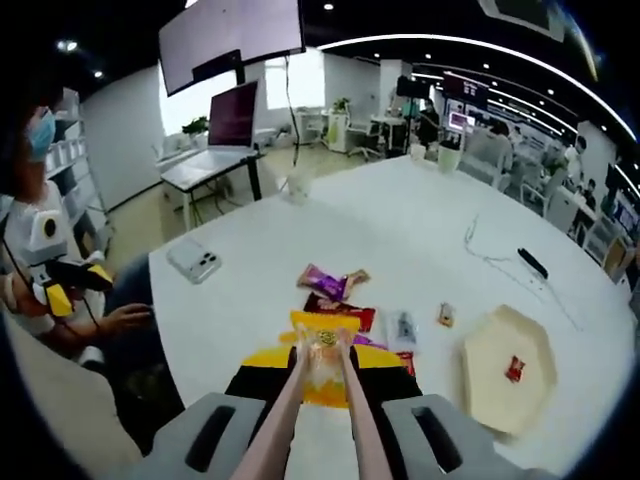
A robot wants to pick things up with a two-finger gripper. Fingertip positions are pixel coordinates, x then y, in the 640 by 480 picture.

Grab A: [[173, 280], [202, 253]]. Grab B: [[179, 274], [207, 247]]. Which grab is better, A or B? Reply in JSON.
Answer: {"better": "B", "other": "finger_hits_object"}

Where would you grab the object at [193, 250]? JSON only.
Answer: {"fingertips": [[175, 271], [206, 246]]}

